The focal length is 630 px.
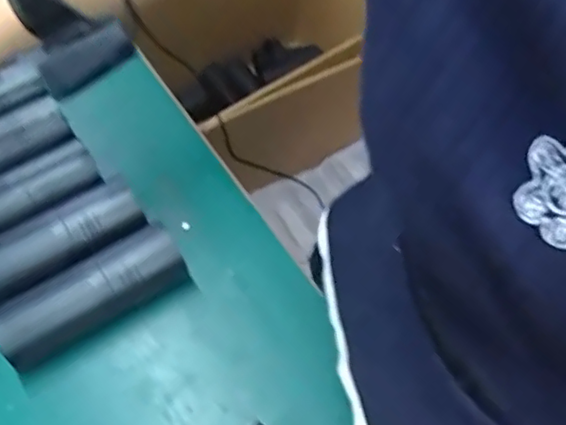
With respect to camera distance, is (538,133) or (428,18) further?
(428,18)

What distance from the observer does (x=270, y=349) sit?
21.84 inches

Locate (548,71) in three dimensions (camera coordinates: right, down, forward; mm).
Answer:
(82, -43, 199)

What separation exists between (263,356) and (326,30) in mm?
1264

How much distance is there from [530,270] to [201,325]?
0.38 m

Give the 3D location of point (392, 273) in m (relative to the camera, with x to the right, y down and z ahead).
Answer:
(0.066, 0.037, 0.382)

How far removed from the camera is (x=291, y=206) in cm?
126.8

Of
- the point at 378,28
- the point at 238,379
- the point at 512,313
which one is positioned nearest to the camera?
the point at 512,313

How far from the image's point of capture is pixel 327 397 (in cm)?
53.1

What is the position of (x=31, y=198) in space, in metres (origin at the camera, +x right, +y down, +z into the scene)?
(-0.227, -0.012, 0.566)

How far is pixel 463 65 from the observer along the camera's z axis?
22.8 cm

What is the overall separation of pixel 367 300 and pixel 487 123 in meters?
0.23

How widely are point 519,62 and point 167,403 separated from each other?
411mm

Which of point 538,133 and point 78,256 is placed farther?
point 78,256

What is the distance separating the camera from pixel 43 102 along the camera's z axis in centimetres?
60.0

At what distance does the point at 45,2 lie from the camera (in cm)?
47.0

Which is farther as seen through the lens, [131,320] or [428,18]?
[131,320]

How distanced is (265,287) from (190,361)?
0.10 metres

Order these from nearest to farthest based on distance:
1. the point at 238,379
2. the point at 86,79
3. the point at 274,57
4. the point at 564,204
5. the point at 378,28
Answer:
1. the point at 564,204
2. the point at 378,28
3. the point at 86,79
4. the point at 238,379
5. the point at 274,57

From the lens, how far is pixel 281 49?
5.229ft

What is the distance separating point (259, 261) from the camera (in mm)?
595

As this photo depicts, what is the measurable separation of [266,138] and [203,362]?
0.75 meters

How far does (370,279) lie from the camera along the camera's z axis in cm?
42.3
